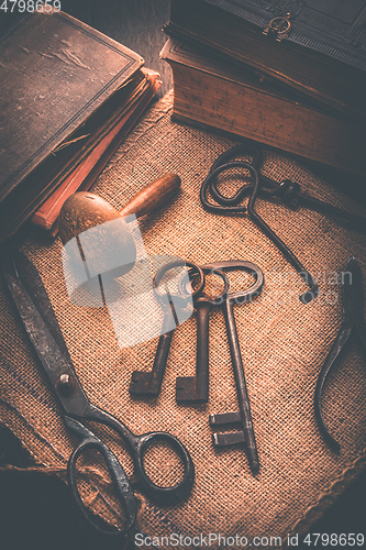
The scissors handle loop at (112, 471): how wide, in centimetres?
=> 3.3 cm
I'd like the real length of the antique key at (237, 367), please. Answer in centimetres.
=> 13.0 cm
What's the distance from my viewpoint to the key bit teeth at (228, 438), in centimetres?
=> 33.9 cm
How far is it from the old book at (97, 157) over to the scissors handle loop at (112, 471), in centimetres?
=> 21.7 cm
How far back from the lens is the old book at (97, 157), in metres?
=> 0.409 m
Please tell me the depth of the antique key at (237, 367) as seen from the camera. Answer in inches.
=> 13.9 in
